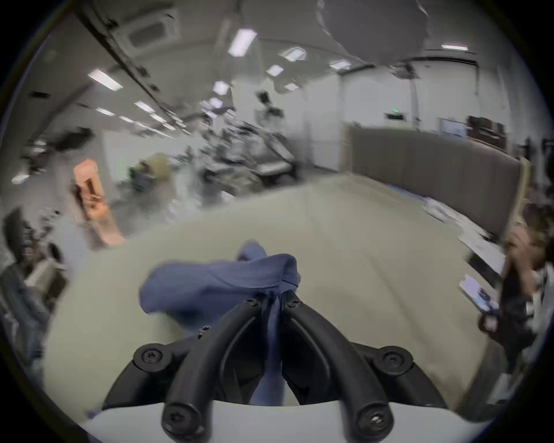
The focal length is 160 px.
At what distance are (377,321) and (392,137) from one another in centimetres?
85.3

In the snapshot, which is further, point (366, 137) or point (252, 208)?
point (366, 137)

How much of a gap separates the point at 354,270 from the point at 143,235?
2.246 feet

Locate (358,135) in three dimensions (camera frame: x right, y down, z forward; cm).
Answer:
(48.7, -51.9, 82.0)

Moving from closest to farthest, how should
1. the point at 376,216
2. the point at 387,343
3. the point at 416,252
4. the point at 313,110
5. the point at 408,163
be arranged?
the point at 387,343
the point at 416,252
the point at 376,216
the point at 408,163
the point at 313,110

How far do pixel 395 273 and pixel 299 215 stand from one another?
1.069ft

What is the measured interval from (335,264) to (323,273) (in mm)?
37

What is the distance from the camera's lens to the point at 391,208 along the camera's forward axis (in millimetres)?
517

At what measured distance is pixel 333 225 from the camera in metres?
0.46

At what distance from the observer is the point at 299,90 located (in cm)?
239.3

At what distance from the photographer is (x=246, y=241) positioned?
42.5cm

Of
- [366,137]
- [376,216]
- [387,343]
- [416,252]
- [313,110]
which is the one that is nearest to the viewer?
[387,343]

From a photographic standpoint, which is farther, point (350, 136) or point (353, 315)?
point (350, 136)

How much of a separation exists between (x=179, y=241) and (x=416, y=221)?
791 millimetres

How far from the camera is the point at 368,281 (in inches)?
11.34

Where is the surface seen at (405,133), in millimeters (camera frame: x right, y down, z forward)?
(627, -438, 563)

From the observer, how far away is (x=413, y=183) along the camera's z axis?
0.62 metres

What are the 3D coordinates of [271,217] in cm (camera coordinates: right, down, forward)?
(-1.9, -1.5, 51.8)

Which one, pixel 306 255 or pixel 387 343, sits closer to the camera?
pixel 387 343

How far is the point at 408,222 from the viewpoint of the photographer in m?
0.44

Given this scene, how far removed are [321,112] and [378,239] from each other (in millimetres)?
2667

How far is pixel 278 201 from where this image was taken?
617mm

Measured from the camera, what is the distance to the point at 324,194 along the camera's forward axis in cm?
63.9
